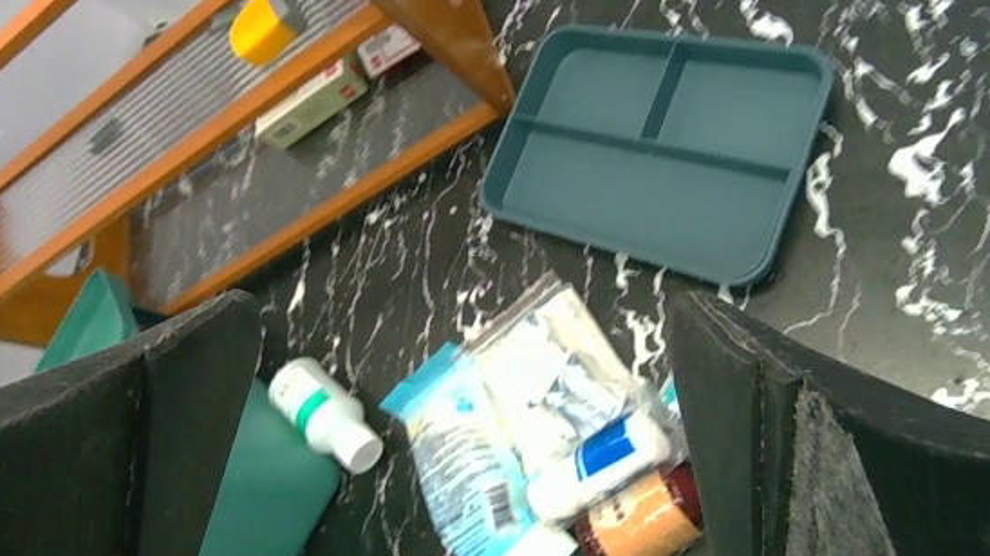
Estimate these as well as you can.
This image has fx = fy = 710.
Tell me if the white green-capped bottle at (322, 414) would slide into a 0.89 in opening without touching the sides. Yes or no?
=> No
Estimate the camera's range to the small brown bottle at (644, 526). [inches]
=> The camera is 14.7 in from the small brown bottle at (644, 526).
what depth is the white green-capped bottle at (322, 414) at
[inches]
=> I'd estimate 20.1 in.
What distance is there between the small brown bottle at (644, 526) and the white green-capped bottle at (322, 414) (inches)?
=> Around 9.7 in, point to point.
